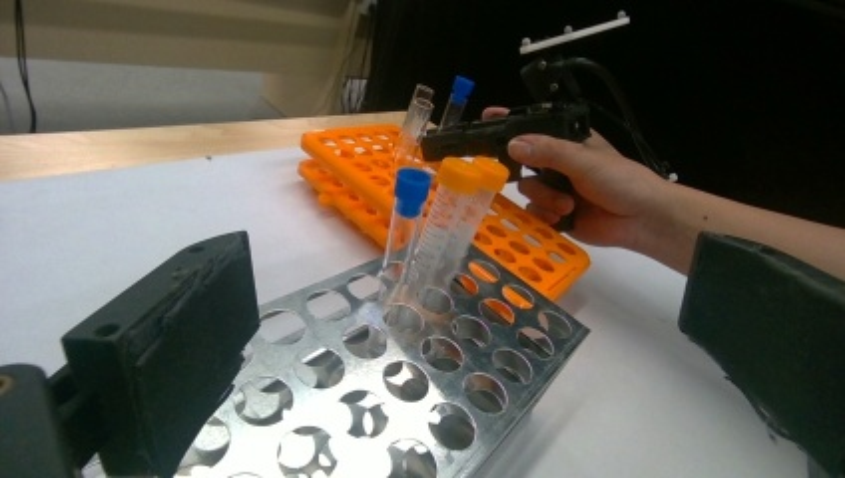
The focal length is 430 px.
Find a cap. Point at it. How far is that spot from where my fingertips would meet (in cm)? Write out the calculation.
Where the fingertips would meet: pixel (460, 246), depth ≈ 11.2 cm
Cap: pixel (411, 186), depth ≈ 18.9 cm
Forward = object depth - fingertip depth = 18.9 - 11.2 = 7.7 cm
Right of the fingertips ≈ -1.5 cm
Down from the fingertips ≈ -2.5 cm
Straight-line distance = √(forward² + right² + down²) = √(7.7² + (-1.5)² + (-2.5)²) = 8.2 cm
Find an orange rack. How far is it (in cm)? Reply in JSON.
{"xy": [347, 174], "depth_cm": 34.3}
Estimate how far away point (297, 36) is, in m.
1.62
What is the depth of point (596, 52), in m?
1.10
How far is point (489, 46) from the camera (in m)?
1.32
